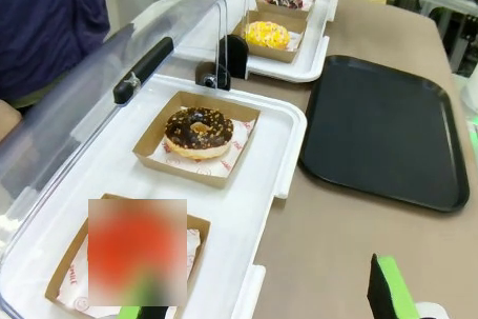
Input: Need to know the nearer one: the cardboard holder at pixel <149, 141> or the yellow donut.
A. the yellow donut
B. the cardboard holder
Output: B
